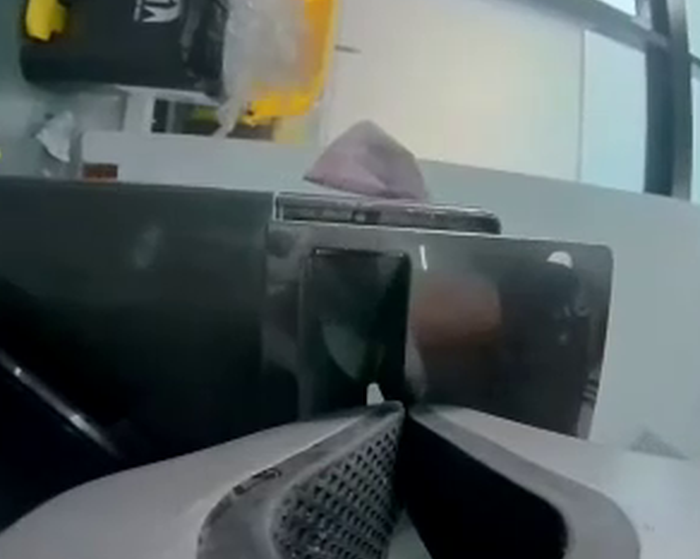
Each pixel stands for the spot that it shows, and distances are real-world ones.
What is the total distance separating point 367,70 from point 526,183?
75.9cm

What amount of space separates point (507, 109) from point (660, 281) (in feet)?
3.425

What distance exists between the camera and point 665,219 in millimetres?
1216

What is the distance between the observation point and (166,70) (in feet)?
1.999

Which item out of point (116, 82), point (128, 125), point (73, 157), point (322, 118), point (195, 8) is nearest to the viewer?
point (195, 8)

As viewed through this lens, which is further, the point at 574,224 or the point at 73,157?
the point at 574,224

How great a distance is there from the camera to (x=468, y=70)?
4.358ft

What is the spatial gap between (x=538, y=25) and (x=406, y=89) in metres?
0.789

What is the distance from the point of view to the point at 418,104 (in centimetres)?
133.6

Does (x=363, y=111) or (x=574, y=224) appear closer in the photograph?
(x=574, y=224)

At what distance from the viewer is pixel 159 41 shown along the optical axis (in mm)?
585

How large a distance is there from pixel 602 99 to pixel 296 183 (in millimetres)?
1624

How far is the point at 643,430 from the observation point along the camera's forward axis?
4.761 feet

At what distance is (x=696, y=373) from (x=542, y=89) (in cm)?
170.3

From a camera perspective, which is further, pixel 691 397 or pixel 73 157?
pixel 691 397

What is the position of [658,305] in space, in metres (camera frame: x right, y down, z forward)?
(1.355, 0.163, 1.298)

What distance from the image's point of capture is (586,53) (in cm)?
137.2

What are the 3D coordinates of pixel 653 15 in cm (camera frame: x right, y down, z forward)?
(173.7, -148.3, 132.1)

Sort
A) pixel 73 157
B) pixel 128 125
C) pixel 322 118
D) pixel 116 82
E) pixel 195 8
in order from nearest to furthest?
1. pixel 195 8
2. pixel 116 82
3. pixel 73 157
4. pixel 128 125
5. pixel 322 118

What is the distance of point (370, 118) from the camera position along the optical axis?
4.346ft

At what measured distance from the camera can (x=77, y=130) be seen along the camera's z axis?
0.875m

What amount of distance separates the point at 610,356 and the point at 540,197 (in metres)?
0.780

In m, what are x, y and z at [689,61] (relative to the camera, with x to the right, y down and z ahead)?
(1.978, -1.226, 1.343)
